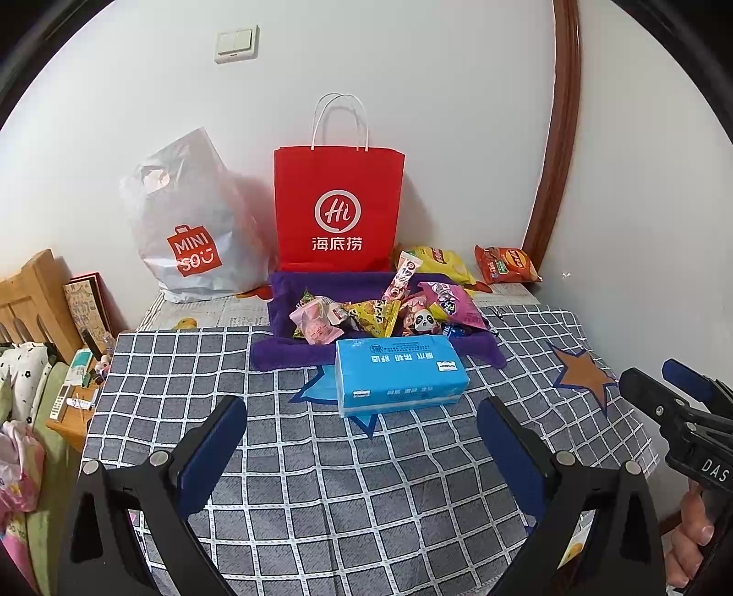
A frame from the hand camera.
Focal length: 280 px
Tell me the distance from the viewpoint to the crinkled silvery plastic bag near [193, 224].
Answer: Approximately 393 mm
How far away does the yellow crisp bag near [440, 263] sit from the point where this was shot?
Answer: Approximately 610 mm
Depth reading at the orange crisp bag near [505, 263]?
Answer: Approximately 657 mm
Tell me the distance from the viewpoint to the purple cloth tray near [283, 353].
Answer: Approximately 363 mm
From where the camera stands, is the blue tissue pack near [398, 374] or the stiff red paper bag near [339, 206] closer?
Answer: The blue tissue pack
Give me the depth of the surface at [266, 105].
Answer: Approximately 413 mm
